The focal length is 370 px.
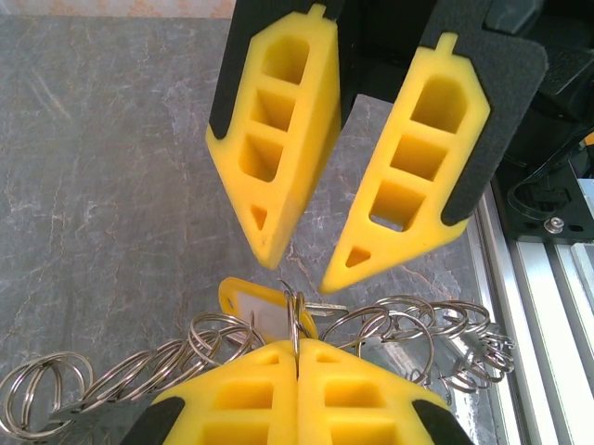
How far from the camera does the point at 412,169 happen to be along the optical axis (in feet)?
0.305

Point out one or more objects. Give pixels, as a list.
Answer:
- chain (408,324)

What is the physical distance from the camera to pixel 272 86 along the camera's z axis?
0.292 ft

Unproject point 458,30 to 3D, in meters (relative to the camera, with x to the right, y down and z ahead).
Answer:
(0.035, -0.041, 0.077)

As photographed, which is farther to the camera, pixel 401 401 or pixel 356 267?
pixel 356 267

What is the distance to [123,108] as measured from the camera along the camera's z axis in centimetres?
41.7

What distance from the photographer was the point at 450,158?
80mm

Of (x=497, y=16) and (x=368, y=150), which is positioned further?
(x=368, y=150)

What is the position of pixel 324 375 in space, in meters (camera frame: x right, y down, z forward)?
(0.006, 0.030, 0.072)

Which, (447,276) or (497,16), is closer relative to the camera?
(497,16)

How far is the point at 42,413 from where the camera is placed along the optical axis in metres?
0.240

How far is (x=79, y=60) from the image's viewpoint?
0.479m

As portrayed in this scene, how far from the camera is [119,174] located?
0.358m

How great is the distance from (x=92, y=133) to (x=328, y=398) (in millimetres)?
416

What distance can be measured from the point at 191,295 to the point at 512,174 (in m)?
0.296

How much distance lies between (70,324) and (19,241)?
0.104m

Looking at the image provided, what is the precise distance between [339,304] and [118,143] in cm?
28.6

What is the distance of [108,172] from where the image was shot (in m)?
0.360
